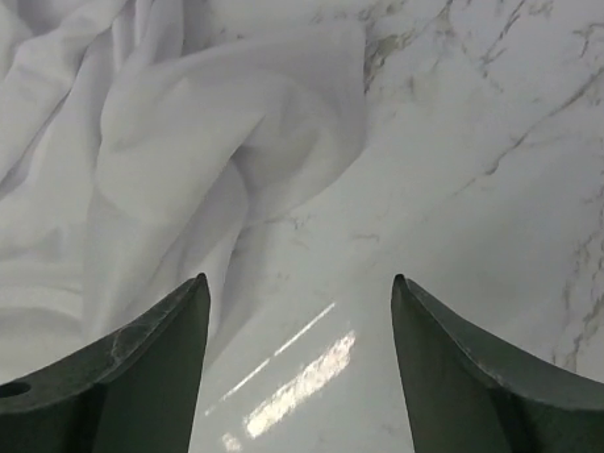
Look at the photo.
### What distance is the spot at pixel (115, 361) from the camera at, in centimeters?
8.8 centimeters

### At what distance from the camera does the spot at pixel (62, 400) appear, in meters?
0.067 meters

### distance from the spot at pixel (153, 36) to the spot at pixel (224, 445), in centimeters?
20.6 centimeters

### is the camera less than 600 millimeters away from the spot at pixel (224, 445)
Yes

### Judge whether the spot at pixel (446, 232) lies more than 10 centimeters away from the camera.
Yes

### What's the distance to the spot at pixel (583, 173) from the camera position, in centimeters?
22.3 centimeters

